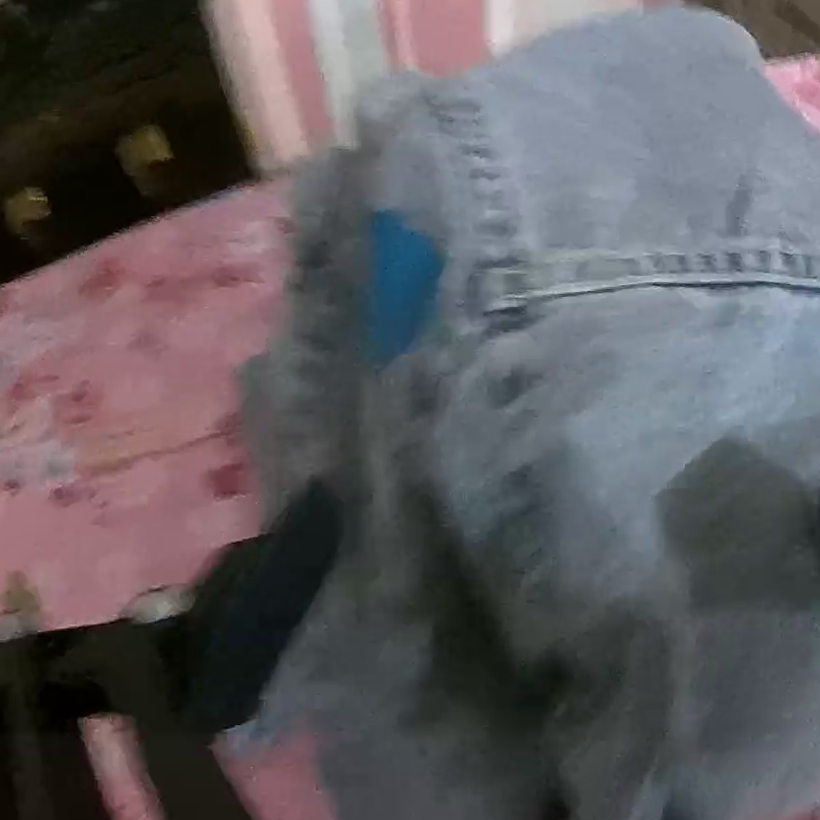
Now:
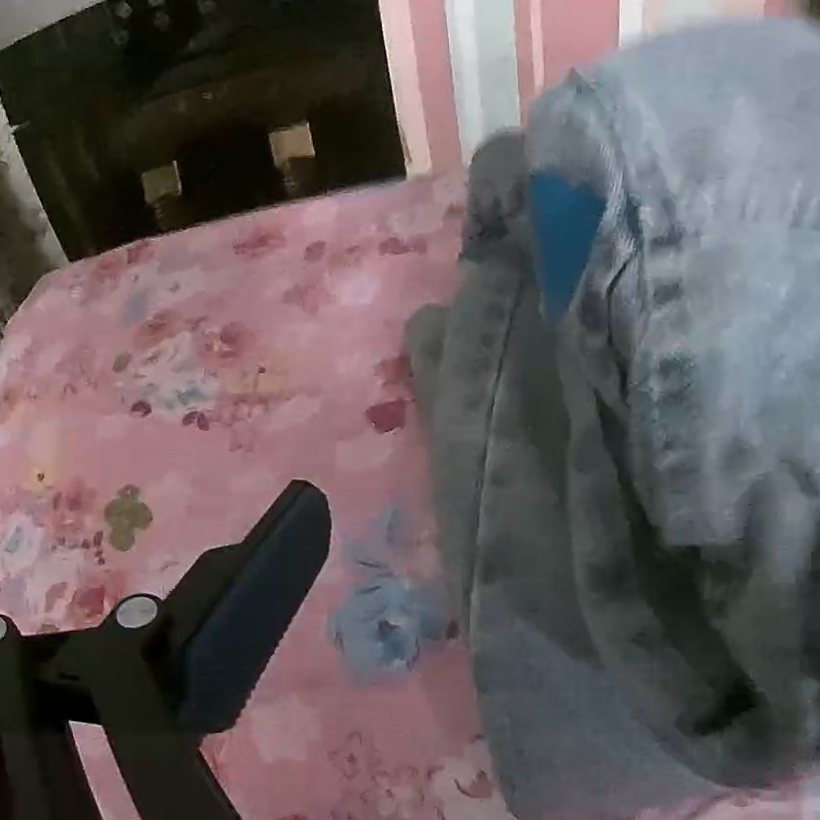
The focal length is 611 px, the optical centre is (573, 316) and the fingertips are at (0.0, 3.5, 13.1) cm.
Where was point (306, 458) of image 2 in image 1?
[159, 532]
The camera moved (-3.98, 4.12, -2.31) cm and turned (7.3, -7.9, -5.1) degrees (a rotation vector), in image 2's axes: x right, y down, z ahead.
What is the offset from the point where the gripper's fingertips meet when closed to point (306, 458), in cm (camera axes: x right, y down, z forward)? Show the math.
In image 1: (159, 532)
Lens distortion: too large to triangulate
Depth by eye ≈ 22.8 cm
Right of the camera ≈ -10.9 cm
Down from the camera ≈ 5.8 cm
Offset = (right, down, depth) - fingertips = (-10.9, 5.8, 22.8) - (0.0, 3.5, 13.1) = (-10.9, 2.3, 9.7) cm
Between the fingers? no
